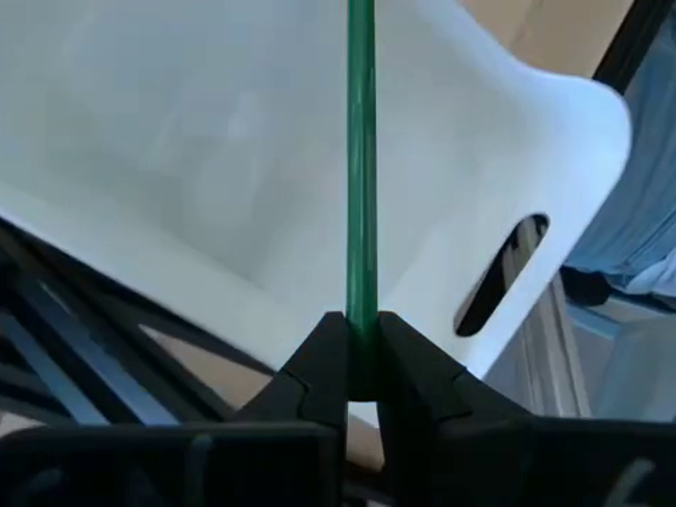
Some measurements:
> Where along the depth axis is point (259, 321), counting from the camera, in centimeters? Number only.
21
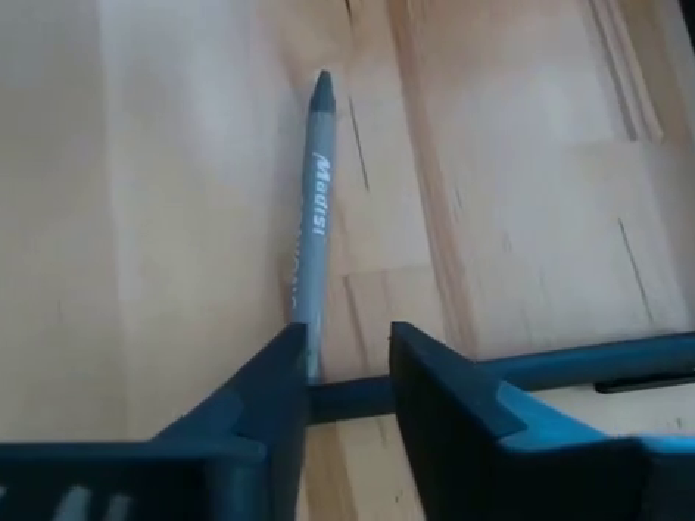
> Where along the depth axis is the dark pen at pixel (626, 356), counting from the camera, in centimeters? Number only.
14
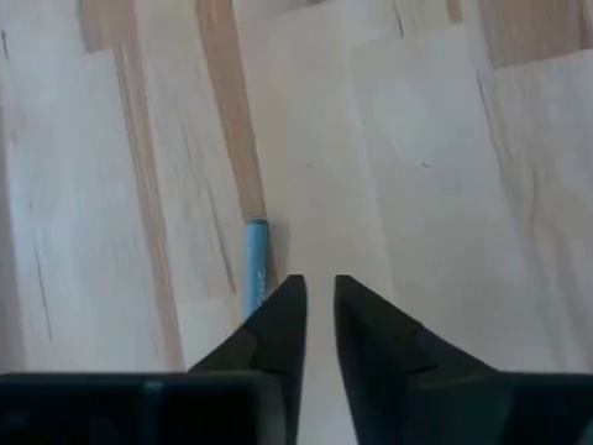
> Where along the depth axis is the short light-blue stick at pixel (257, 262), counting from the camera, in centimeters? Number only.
16
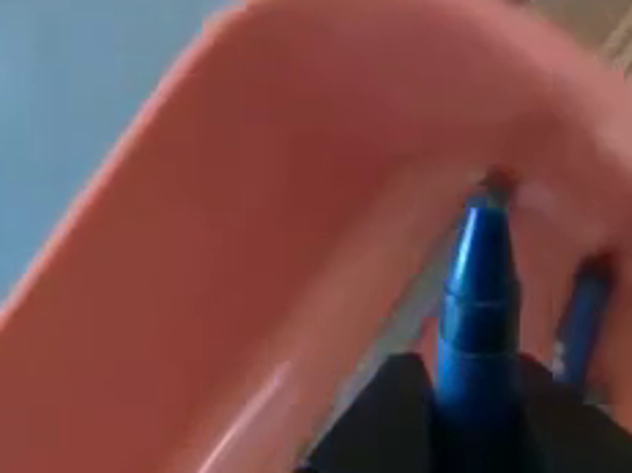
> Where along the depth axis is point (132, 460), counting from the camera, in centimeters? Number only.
21
